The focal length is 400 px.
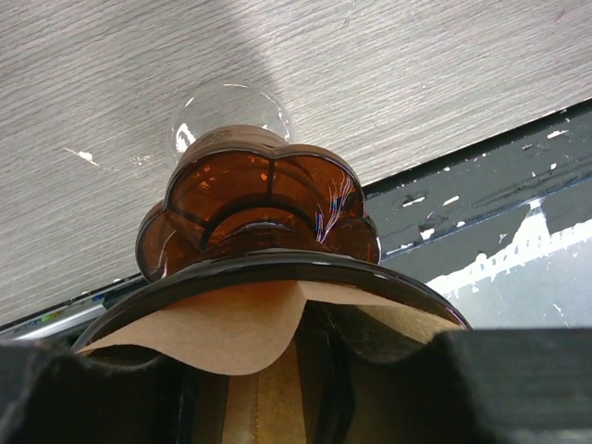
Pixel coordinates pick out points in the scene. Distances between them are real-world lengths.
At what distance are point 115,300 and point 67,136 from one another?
0.14m

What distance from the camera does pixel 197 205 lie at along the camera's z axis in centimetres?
14.5

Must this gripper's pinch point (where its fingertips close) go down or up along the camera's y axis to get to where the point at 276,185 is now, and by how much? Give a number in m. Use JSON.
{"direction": "up", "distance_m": 0.032}

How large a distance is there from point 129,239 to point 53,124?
9.5 centimetres

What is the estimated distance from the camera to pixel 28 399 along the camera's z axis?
0.106 ft

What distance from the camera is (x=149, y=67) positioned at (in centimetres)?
24.5

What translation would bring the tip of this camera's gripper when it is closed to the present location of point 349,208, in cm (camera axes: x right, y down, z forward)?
(3.2, -2.4, 0.8)

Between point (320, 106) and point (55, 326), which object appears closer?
point (320, 106)

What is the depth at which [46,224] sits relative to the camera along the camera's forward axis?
279mm

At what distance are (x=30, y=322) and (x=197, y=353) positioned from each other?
32.2 cm

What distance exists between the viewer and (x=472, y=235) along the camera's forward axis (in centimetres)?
35.6

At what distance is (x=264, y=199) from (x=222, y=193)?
1.5cm

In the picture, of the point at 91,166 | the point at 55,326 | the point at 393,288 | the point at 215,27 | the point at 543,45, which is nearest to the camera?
the point at 393,288

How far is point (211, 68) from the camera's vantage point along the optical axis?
0.25 metres

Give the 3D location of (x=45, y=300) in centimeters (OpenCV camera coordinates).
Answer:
(-20.2, 6.3, 30.9)

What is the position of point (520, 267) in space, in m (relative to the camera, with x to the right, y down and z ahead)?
(0.211, 0.043, 0.387)

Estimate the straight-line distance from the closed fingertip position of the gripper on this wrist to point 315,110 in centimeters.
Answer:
16.4

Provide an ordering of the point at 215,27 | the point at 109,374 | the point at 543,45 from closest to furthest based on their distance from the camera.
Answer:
the point at 109,374, the point at 215,27, the point at 543,45

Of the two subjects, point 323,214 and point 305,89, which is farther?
point 305,89

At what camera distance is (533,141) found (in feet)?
1.07

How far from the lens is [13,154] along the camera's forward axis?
253 mm

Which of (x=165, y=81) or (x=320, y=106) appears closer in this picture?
(x=165, y=81)

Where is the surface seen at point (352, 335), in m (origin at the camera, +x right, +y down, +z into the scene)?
(0.011, 0.023, 0.081)

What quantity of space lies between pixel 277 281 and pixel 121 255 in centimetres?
24.7

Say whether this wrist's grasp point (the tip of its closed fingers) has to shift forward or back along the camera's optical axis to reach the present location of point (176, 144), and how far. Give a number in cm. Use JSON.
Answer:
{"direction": "forward", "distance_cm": 12.2}

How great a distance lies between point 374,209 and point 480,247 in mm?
114

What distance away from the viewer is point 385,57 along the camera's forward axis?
10.66 inches
